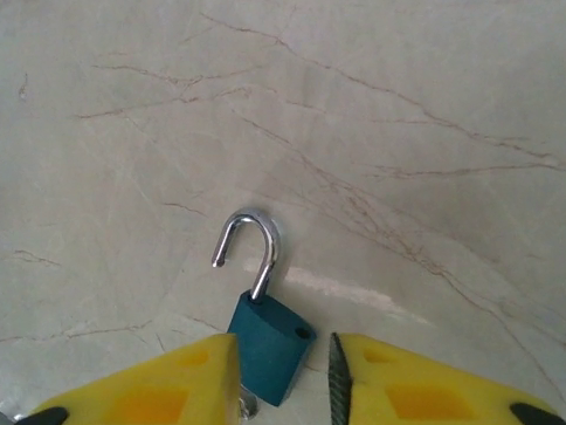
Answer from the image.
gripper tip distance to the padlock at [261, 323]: 3.6 cm
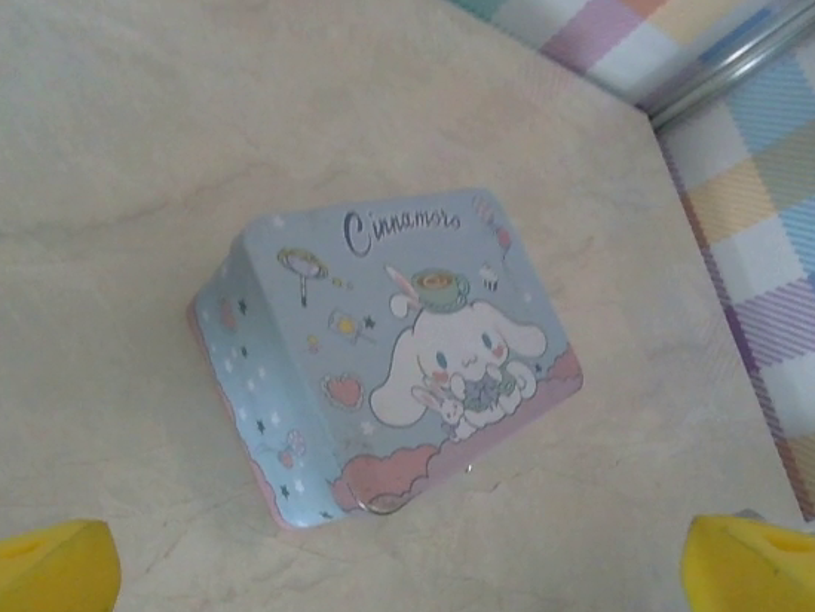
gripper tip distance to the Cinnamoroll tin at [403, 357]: 16.2 cm
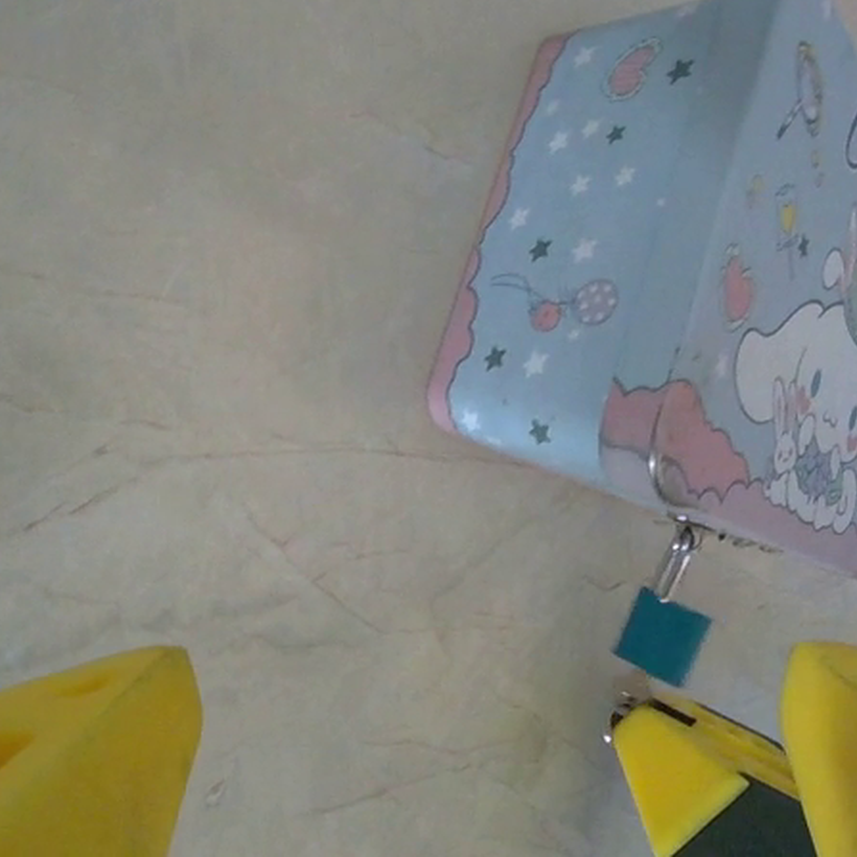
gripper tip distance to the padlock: 16.0 cm
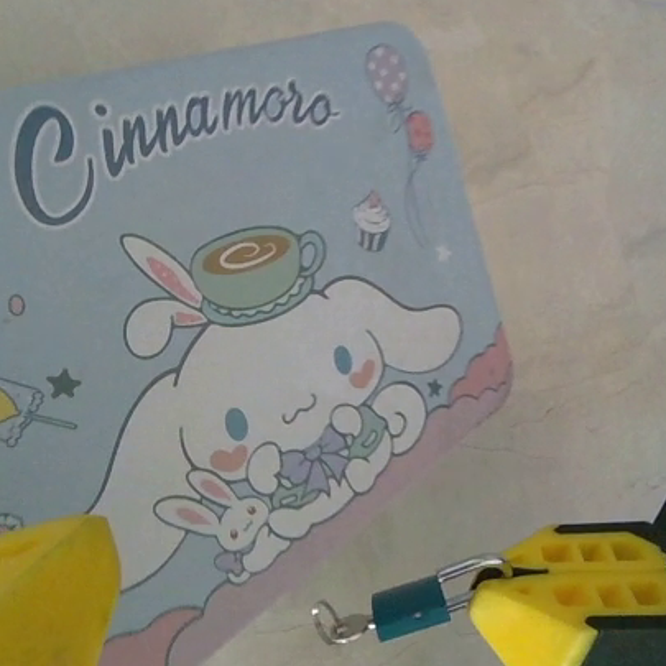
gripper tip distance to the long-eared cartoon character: 7.5 cm
